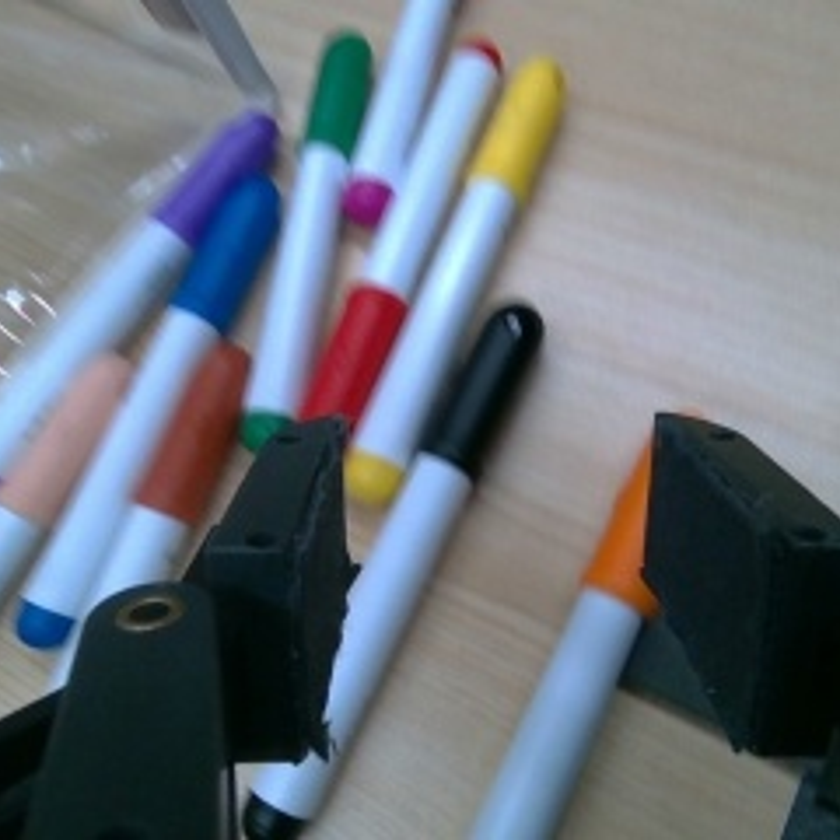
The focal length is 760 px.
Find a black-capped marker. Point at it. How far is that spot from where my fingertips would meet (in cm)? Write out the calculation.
Where the fingertips would meet: pixel (492, 464), depth ≈ 11.2 cm
Black-capped marker: pixel (292, 785), depth ≈ 15.9 cm
Ahead = object depth - fingertip depth = 15.9 - 11.2 = 4.7 cm
Right of the fingertips ≈ -3.8 cm
Down from the fingertips ≈ 7.0 cm
Total distance = √(ahead² + right² + down²) = √(4.7² + (-3.8)² + 7.0²) = 9.2 cm
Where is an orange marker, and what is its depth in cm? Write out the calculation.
Position in the image: (530, 796)
Edge pixels: (561, 644), (622, 670)
Size in the image = √((622 - 561)² + (670 - 644)²) = 66 px
True size ≈ 1.4 cm
Depth = focal length · true size / size in the image = 760 · 1.4 / 66 = 16.1 cm
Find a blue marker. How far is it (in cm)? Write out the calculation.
Position in the image: (239, 232)
Edge pixels: (32, 647), (267, 181)
Size in the image = √((267 - 32)² + (647 - 181)²) = 522 px
True size ≈ 13.5 cm
Depth = focal length · true size / size in the image = 760 · 13.5 / 522 = 19.7 cm
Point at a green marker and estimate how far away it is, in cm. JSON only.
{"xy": [344, 85], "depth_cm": 22.3}
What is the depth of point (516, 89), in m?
0.21
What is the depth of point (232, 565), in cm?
7.2
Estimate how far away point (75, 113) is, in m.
0.25
